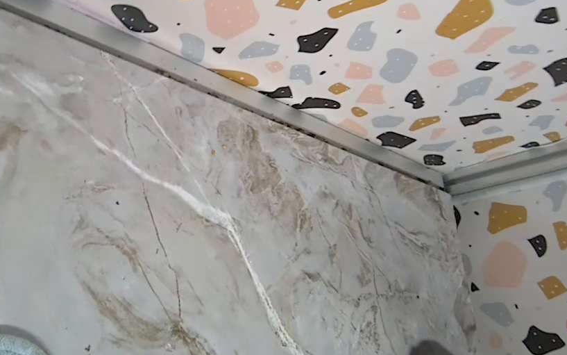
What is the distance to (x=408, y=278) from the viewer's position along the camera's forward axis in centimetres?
61.2

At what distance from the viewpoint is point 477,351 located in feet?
2.232

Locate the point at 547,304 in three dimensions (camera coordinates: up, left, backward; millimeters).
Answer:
(-142, -320, -714)

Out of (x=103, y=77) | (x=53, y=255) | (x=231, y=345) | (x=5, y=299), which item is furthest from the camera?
(x=231, y=345)

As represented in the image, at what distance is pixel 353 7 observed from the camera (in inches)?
16.73

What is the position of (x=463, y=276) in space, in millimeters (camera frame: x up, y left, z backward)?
(-116, -224, -710)

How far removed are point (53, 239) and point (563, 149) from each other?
2.138ft

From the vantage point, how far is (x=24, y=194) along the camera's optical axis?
0.970 feet

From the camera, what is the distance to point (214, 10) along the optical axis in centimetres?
40.6

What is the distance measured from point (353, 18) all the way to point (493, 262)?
0.461 m

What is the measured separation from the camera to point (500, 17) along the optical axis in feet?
1.498

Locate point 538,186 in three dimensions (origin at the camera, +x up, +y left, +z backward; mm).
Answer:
(-4, -332, -742)

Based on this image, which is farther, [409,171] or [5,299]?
[409,171]

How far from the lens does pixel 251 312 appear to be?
42.3 cm

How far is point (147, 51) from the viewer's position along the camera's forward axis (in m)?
0.420

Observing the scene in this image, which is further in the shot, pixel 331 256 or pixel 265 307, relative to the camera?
pixel 331 256

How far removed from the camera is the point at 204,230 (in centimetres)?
40.5

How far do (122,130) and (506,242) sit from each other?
23.26 inches

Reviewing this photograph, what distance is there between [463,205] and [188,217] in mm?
533

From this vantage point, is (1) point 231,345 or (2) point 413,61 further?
(2) point 413,61

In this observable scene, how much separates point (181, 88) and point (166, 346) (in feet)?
0.674

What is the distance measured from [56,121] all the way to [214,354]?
210mm

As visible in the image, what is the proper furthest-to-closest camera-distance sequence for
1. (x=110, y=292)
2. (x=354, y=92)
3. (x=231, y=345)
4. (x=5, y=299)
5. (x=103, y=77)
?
(x=354, y=92)
(x=231, y=345)
(x=103, y=77)
(x=110, y=292)
(x=5, y=299)
